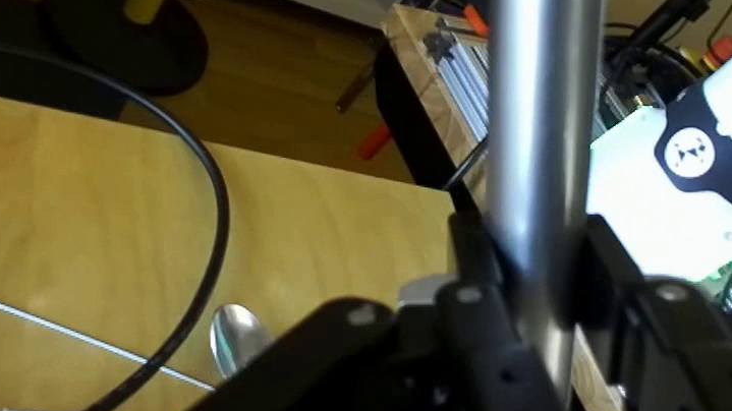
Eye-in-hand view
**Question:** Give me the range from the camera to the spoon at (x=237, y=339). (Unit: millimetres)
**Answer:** 398 millimetres

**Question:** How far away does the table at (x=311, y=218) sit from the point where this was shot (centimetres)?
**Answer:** 51 centimetres

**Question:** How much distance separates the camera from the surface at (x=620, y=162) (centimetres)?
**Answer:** 59 centimetres

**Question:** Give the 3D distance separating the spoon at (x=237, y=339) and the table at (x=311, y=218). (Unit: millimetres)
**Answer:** 129 millimetres

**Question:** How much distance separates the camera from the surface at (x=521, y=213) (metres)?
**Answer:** 0.15 metres

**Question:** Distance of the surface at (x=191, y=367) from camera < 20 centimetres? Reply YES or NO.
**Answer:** NO

